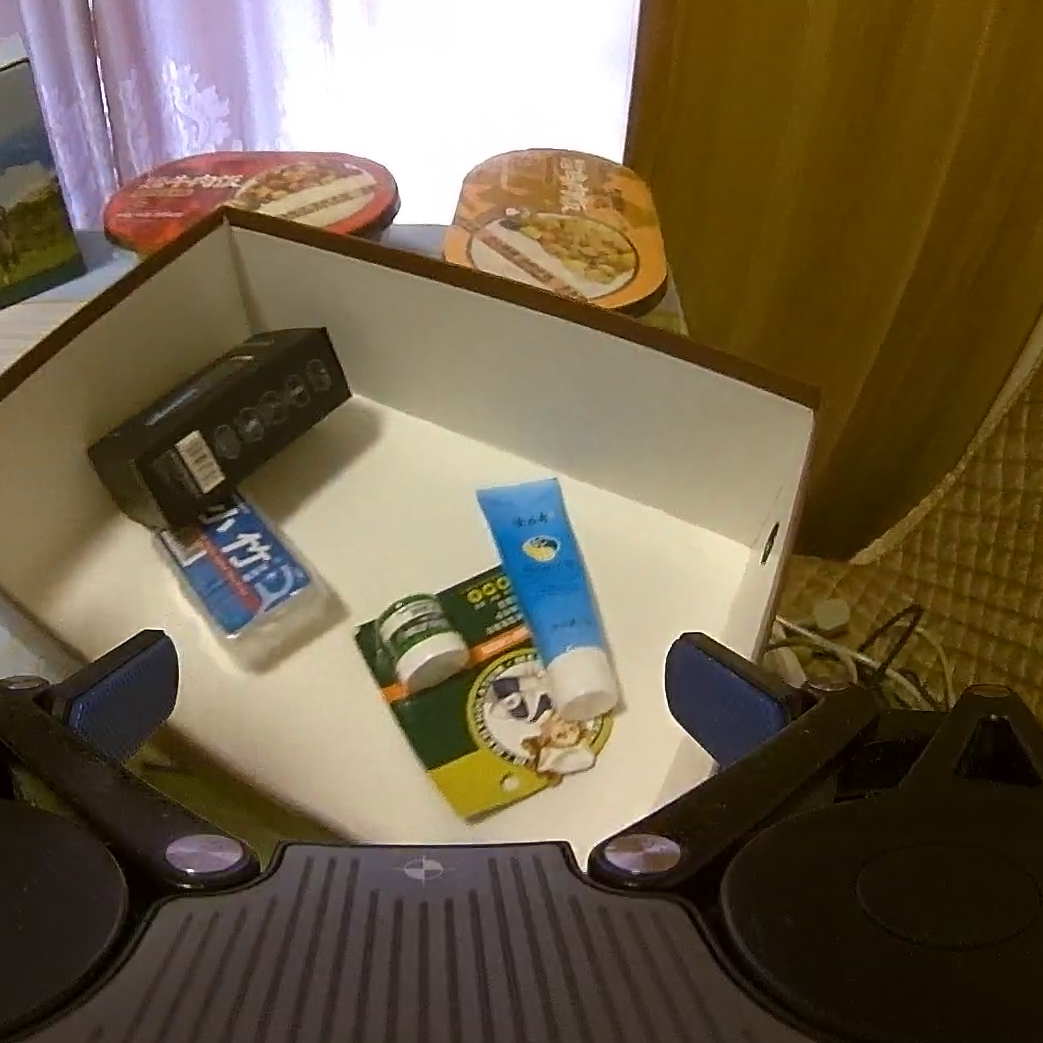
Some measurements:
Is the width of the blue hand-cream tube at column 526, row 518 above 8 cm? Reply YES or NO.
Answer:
NO
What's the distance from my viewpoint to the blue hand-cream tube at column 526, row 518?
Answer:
It's roughly 38.9 cm from the lens.
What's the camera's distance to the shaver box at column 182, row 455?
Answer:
About 34.5 cm.
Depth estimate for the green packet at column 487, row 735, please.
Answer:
That's 31.5 cm.
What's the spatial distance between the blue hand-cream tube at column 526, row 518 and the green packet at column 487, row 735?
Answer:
Approximately 12.0 cm.
